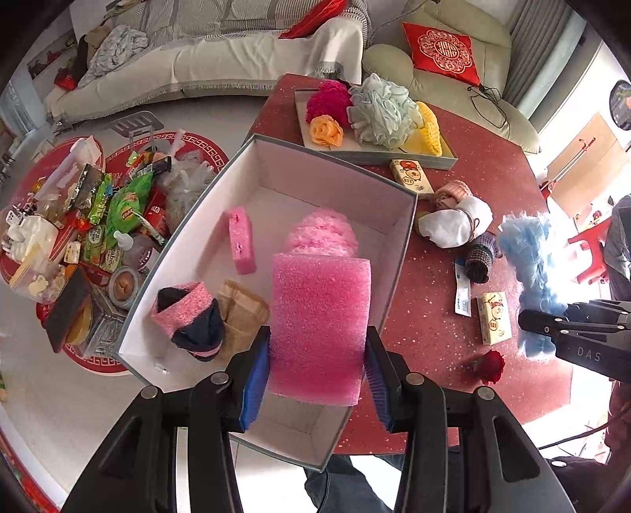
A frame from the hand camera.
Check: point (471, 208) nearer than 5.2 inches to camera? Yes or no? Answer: No.
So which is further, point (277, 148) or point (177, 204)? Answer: Point (177, 204) lies farther out.
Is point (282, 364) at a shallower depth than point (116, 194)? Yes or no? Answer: Yes.
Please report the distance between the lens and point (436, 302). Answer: Estimated at 12.2 inches.
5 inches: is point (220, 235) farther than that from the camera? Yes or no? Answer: Yes.
